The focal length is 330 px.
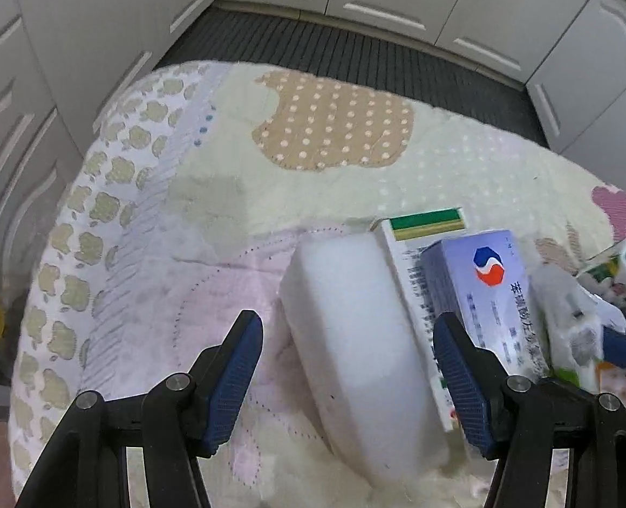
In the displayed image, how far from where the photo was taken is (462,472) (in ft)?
0.442

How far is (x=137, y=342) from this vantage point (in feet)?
0.463

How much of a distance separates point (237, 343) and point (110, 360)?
87 millimetres

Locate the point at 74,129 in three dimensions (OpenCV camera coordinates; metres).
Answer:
(-0.517, -0.251, 0.536)

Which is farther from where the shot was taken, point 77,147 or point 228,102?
point 77,147

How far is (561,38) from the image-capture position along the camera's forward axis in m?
0.829

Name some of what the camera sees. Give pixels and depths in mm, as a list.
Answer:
- green-striped box (422,231): 152 mm
- blue-white box (487,285): 123 mm
- white foam block (358,344): 99 mm
- patterned cloth (329,140): 203 mm

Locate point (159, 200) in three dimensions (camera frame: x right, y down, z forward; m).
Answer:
(-0.086, -0.029, 0.170)

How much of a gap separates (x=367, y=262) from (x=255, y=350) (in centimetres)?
4.9

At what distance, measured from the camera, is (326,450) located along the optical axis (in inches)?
5.32

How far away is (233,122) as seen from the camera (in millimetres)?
197

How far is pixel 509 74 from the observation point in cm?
109.4

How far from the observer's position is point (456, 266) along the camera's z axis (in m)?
0.125

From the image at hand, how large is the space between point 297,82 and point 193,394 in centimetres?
21.3

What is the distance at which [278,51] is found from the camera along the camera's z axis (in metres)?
0.974

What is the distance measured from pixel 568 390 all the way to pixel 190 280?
177mm

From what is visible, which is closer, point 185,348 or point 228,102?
point 185,348

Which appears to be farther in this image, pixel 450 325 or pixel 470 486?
pixel 470 486
